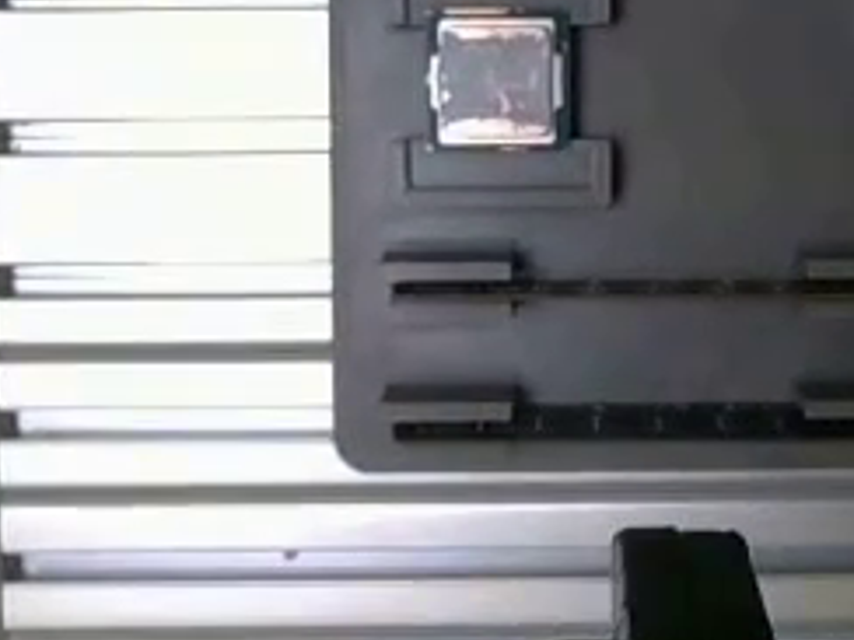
Quick one: is the small square silver processor chip under 60 mm wide? Format: JSON
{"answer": true}
Give the 3D distance separating the small square silver processor chip at pixel <498, 61> and the grey parts tray at pixel <771, 253>. Use mm. Format: JSON
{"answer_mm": 89}
What's the distance to the small square silver processor chip from the camera position in mm? Format: JSON
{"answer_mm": 356}
